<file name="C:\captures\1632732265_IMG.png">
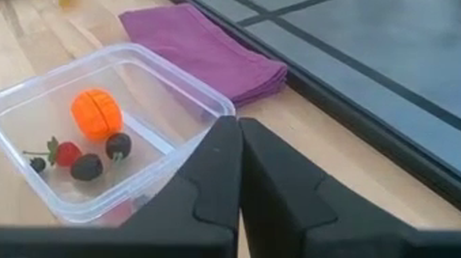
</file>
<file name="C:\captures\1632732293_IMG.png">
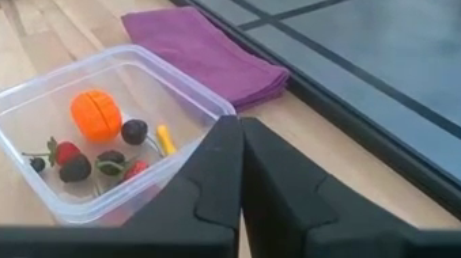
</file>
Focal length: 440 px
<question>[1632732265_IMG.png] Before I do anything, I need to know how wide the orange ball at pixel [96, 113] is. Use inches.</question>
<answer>1.6 in.</answer>
